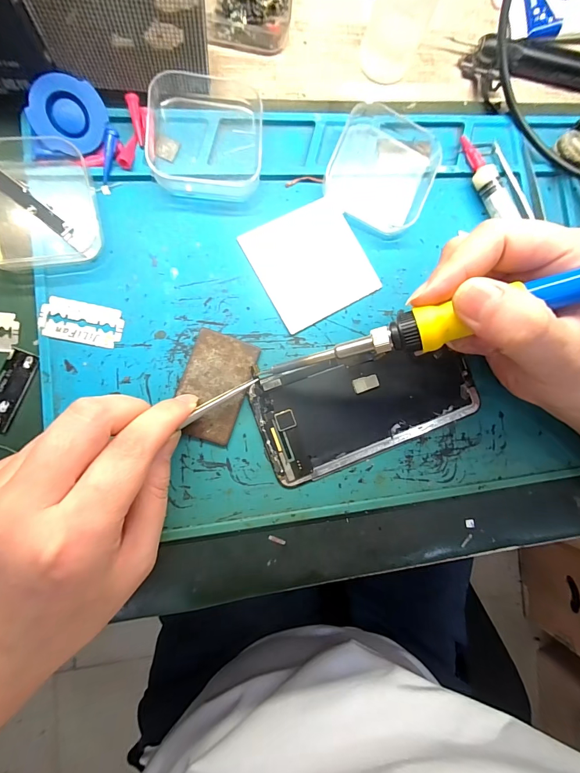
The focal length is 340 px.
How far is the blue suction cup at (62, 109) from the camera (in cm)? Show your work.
Edges: (28, 94), (107, 127)
Actual span ≈ 4.6 cm
Apparent span = √((107 - 28)² + (127 - 94)²) = 86 px
Distance from the camera = focal length · actual span / apparent span = 340 · 4.6 / 86 = 18.2 cm
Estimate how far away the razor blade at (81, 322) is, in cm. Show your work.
Edges: (38, 315), (123, 332)
Actual span ≈ 4.8 cm
Apparent span = √((123 - 38)² + (332 - 315)²) = 87 px
Distance from the camera = focal length · actual span / apparent span = 340 · 4.8 / 87 = 18.8 cm
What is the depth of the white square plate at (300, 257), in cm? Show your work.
Edges: (284, 214), (338, 311)
Actual span ≈ 6.9 cm
Apparent span = √((338 - 284)² + (311 - 214)²) = 111 px
Distance from the camera = focal length · actual span / apparent span = 340 · 6.9 / 111 = 21.1 cm
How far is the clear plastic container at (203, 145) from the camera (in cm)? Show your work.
Edges: (205, 74), (205, 201)
Actual span ≈ 7.4 cm
Apparent span = 201 - 74 = 127 px
Distance from the camera = focal length · actual span / apparent span = 340 · 7.4 / 127 = 19.8 cm
